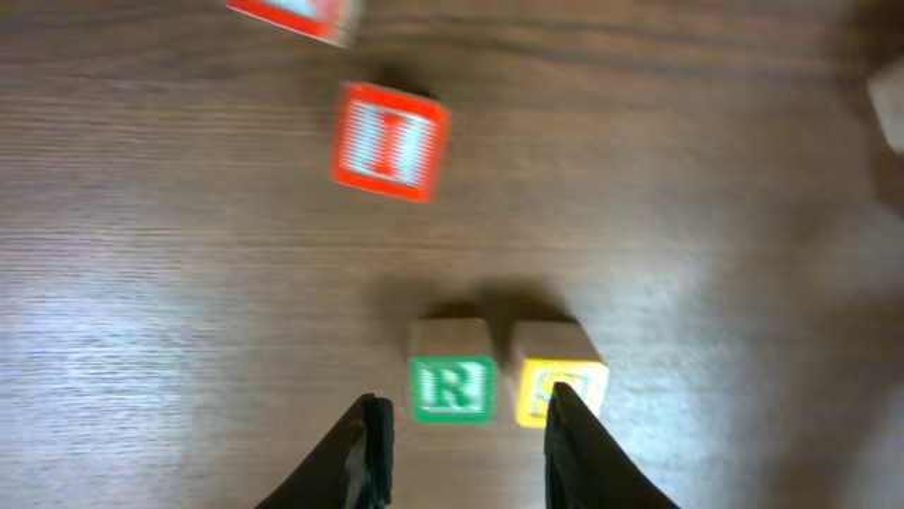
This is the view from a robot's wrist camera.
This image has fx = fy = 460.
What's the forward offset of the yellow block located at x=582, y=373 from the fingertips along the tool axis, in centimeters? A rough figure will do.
Something like 6 cm.
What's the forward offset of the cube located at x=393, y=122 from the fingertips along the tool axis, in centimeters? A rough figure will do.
Something like 7 cm.
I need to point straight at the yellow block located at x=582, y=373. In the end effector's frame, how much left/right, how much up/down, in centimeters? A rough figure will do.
Aligning the claw with the yellow block located at x=582, y=373 in the end effector's frame takes 5 cm right and 4 cm down.
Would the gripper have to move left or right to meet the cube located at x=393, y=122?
Left.
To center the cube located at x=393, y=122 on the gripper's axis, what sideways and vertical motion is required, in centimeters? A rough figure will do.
To center the cube located at x=393, y=122 on the tool axis, the gripper moves 2 cm left and 5 cm up.
